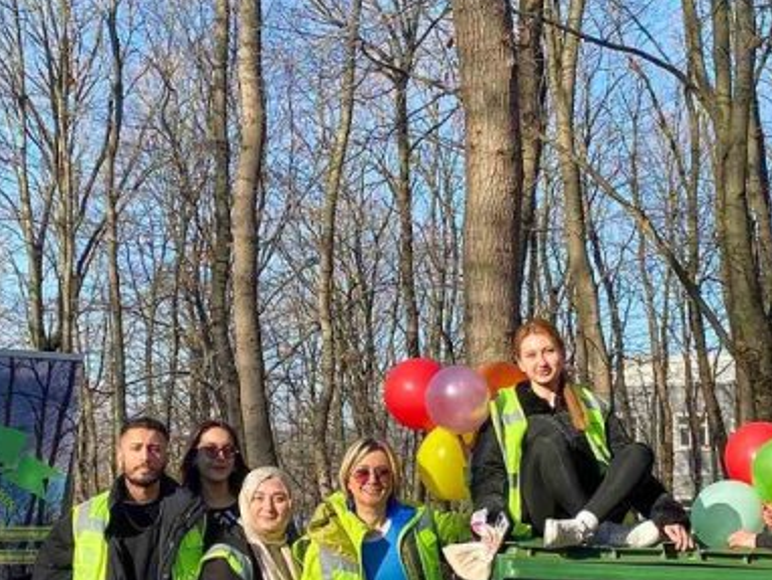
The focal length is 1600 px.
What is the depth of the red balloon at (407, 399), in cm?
722.3
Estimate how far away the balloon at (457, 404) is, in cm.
615.2
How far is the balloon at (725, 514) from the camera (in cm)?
660.2
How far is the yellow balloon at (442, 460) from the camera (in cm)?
667.2
